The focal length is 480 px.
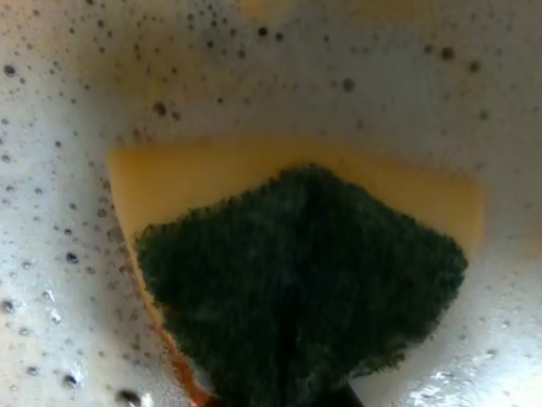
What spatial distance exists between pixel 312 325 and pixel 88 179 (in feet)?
0.141

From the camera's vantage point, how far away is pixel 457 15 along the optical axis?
67 mm

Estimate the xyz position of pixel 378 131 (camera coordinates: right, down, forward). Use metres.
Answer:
(0.017, -0.011, 0.073)

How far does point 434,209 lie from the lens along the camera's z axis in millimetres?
77

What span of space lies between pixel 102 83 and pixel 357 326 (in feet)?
0.182

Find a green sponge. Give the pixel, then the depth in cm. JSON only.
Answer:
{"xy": [303, 285], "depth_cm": 7.7}

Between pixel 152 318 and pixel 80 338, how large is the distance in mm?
15

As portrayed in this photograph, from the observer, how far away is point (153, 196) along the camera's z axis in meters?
0.078

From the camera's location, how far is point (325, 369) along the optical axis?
0.078m

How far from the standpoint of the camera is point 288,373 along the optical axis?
0.078m

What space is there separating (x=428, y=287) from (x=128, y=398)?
0.059 metres

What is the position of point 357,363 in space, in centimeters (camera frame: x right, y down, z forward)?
(1.5, 2.7, 8.0)

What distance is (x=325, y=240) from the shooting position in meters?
0.077

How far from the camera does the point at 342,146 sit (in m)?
0.075

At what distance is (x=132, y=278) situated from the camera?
81mm
